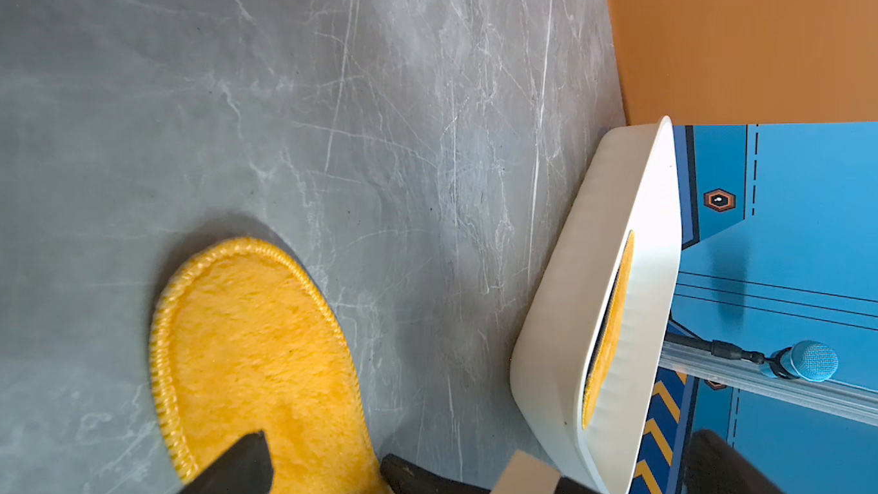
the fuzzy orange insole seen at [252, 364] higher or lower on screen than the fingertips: higher
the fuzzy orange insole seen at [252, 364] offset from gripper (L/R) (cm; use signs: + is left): +9
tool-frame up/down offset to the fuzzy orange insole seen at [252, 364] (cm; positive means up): -5
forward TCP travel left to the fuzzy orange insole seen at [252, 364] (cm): 7
